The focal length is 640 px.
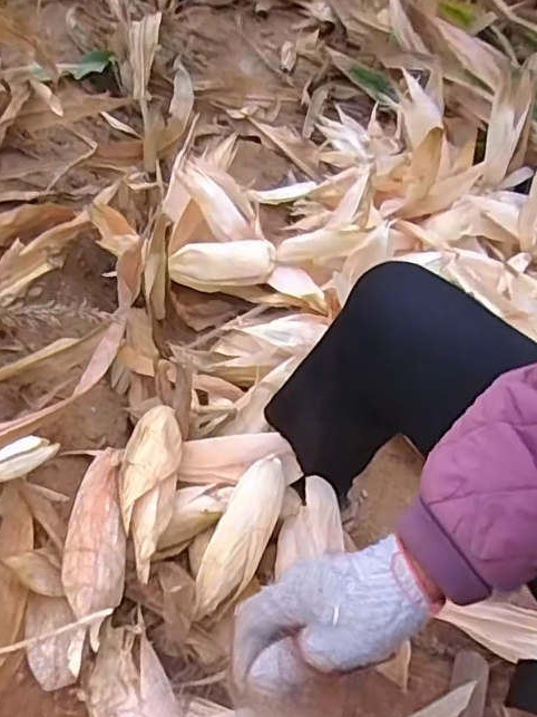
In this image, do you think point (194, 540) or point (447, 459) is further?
point (194, 540)

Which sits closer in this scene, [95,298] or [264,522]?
[264,522]

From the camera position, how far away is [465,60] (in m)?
1.360

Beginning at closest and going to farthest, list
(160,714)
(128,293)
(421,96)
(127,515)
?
1. (160,714)
2. (127,515)
3. (128,293)
4. (421,96)

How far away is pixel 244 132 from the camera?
5.203ft

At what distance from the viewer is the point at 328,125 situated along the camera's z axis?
60.18 inches

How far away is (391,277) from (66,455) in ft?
1.762

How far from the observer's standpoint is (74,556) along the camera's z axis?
702 millimetres

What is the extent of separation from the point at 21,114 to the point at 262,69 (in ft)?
2.989

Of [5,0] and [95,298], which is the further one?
[5,0]

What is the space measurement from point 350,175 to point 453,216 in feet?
0.683

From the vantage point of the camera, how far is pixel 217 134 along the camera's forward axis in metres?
1.572

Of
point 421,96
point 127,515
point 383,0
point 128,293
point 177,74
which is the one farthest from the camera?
point 383,0

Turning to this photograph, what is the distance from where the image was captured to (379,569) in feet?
1.367

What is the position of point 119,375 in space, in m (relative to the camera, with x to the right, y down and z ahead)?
(-0.243, 0.026, 1.034)

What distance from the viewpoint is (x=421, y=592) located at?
40.8 centimetres

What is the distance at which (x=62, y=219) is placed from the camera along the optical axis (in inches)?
42.34

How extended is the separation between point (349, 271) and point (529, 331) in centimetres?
29.5

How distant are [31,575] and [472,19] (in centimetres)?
161.0

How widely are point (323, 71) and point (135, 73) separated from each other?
632mm

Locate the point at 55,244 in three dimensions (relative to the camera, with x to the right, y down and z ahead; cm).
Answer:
(-34.7, -18.5, 101.2)

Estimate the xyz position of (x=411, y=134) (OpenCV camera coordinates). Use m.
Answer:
(0.280, -0.445, 1.273)

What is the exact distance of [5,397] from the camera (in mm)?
916
